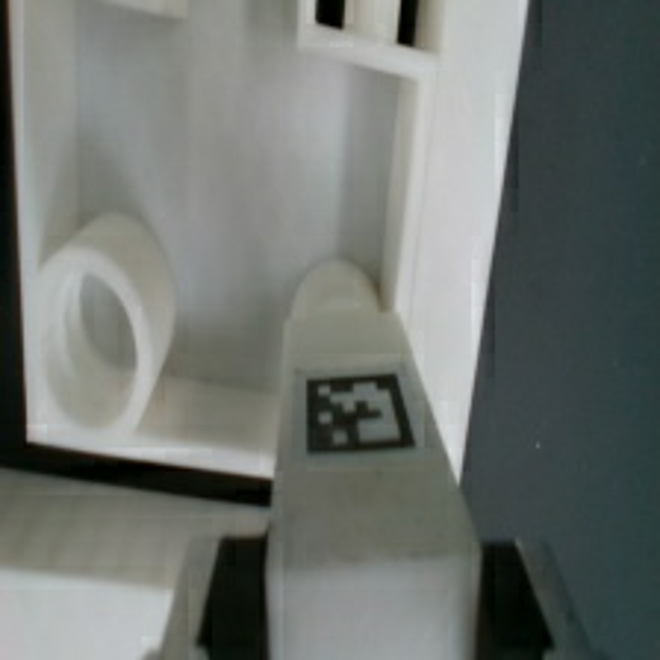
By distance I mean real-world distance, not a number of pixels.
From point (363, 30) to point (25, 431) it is 13 centimeters.
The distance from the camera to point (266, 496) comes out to 17 centimeters.
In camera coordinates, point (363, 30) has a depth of 12 centimeters.
